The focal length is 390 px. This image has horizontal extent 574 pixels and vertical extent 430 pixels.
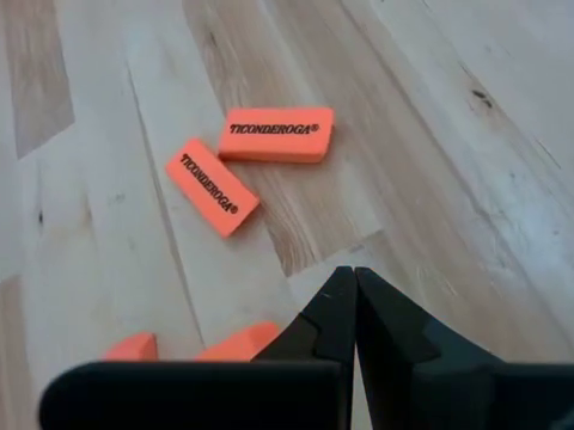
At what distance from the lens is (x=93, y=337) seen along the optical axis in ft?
0.617

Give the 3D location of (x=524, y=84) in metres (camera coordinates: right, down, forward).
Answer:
(0.093, -0.051, 0.143)

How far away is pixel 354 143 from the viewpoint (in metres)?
0.164

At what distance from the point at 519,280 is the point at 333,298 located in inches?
3.22

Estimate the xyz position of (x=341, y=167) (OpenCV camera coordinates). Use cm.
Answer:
(2.3, -2.0, 16.3)

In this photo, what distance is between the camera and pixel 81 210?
216mm

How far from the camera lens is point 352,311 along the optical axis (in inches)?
2.98

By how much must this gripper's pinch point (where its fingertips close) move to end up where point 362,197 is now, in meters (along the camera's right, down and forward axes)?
(0.012, -0.026, 0.048)

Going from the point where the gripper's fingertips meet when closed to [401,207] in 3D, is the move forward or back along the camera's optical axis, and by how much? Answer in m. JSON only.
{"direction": "forward", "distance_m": 0.041}

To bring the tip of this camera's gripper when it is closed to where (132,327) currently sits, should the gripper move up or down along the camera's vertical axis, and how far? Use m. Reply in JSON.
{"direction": "down", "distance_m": 0.033}

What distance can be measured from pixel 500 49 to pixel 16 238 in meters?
0.265

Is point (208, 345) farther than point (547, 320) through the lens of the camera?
Yes

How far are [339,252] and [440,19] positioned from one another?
0.112 m

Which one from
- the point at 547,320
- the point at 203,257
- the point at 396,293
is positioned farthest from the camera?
the point at 203,257

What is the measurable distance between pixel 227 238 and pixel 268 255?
2.2 cm

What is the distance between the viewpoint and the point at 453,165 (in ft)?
0.476

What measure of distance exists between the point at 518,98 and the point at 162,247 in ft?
0.546

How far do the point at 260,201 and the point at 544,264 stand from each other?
11.3cm

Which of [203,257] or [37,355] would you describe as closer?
[203,257]

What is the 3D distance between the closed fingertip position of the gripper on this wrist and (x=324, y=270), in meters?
0.046

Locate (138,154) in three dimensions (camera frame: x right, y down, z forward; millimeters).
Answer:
(-78, -32, 211)

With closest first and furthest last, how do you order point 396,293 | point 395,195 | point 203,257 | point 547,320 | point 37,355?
1. point 396,293
2. point 547,320
3. point 395,195
4. point 203,257
5. point 37,355

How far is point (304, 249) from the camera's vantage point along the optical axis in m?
0.159

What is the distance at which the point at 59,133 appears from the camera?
0.795ft

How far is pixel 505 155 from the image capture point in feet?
0.455

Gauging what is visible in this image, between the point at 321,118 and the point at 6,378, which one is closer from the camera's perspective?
the point at 321,118

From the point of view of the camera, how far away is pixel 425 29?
167 mm
